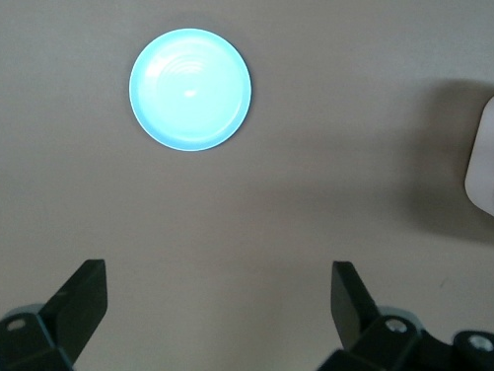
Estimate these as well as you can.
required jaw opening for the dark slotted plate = No dark slotted plate in this image
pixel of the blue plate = (189, 90)
